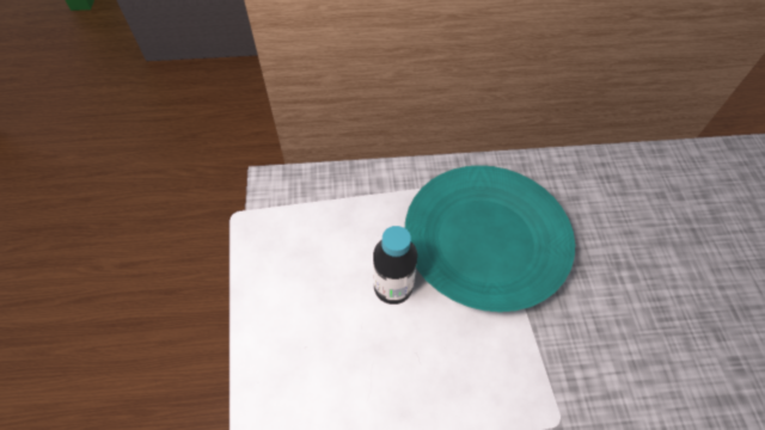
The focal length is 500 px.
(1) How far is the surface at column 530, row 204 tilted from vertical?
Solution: 64 degrees
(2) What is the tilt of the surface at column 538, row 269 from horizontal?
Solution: 23 degrees
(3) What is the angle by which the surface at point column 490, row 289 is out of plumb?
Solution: 68 degrees
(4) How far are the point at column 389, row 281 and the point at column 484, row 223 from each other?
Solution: 18 cm
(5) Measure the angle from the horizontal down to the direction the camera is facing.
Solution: 57 degrees
